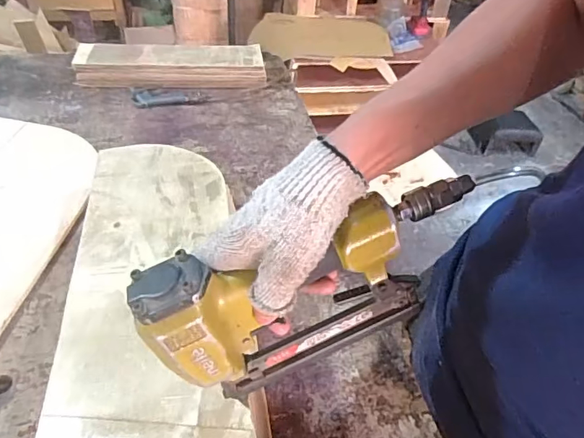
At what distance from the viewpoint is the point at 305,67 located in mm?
1984

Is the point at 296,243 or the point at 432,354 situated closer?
the point at 296,243

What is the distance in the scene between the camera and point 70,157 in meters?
0.852

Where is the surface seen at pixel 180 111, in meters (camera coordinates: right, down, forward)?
(-0.220, -0.214, 0.970)

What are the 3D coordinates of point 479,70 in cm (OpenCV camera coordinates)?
(13.6, -10.8, 34.6)

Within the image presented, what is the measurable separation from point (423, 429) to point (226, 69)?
78.2cm

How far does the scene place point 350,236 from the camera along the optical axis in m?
0.359

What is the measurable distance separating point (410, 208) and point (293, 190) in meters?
0.105

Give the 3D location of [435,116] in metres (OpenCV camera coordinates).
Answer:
(0.106, -0.076, 0.351)

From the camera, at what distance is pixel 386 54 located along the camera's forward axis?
2005 millimetres

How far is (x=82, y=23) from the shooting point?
1967 mm

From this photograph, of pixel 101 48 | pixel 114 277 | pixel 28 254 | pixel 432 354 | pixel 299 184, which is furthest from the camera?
pixel 101 48

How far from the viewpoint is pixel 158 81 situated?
101.9 centimetres

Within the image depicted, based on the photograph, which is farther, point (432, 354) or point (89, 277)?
point (89, 277)

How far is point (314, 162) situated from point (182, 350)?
0.167 m

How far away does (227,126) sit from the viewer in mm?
949

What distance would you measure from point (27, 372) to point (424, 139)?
0.518 m

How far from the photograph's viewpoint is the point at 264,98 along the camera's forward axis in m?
1.032

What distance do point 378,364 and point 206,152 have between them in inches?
19.31

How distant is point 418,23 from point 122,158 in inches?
71.10

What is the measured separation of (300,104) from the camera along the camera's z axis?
40.36 inches

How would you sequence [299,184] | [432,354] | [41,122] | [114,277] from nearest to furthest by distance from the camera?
1. [299,184]
2. [432,354]
3. [114,277]
4. [41,122]

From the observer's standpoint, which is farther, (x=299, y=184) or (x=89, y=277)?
(x=89, y=277)
